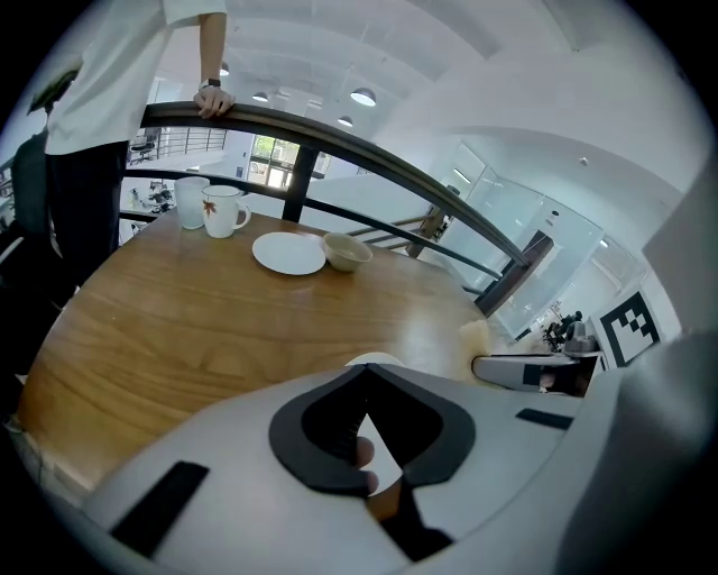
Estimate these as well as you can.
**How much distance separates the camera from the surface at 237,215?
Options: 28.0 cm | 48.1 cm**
28.0 cm

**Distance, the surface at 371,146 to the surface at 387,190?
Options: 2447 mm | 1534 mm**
1534 mm

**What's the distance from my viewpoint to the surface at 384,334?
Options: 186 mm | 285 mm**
285 mm

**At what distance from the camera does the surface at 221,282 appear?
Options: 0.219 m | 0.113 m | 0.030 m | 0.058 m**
0.219 m

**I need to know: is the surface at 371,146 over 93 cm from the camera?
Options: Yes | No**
No

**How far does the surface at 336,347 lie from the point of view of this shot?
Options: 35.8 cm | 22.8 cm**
22.8 cm

